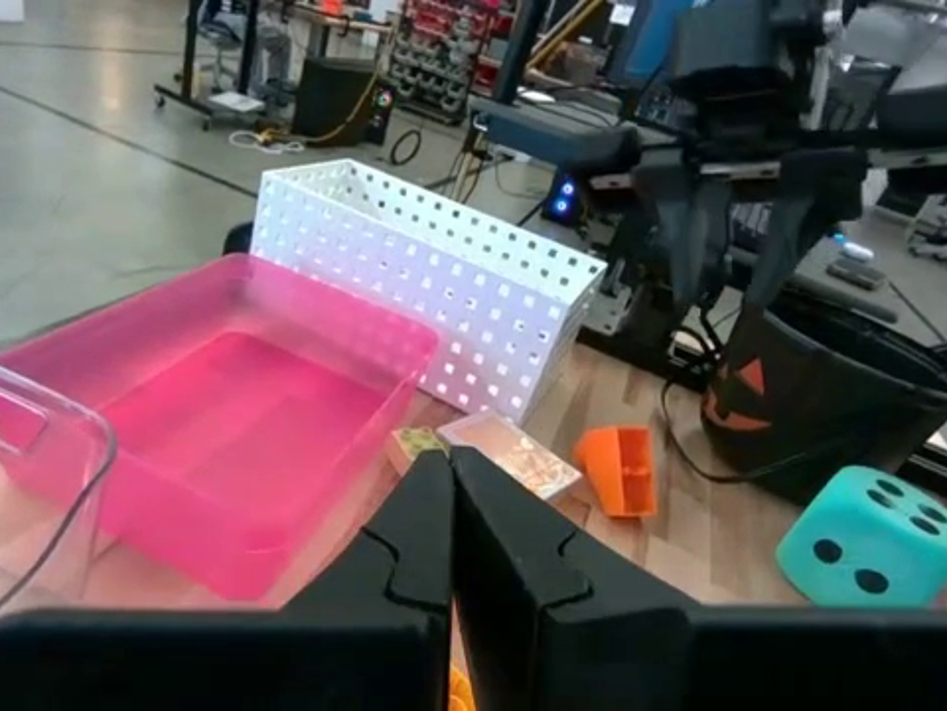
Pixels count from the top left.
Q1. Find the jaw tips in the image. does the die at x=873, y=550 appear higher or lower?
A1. lower

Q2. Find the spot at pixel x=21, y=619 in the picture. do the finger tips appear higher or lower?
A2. higher

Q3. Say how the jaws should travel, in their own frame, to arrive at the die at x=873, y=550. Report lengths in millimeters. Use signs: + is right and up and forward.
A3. (297, -195, 242)

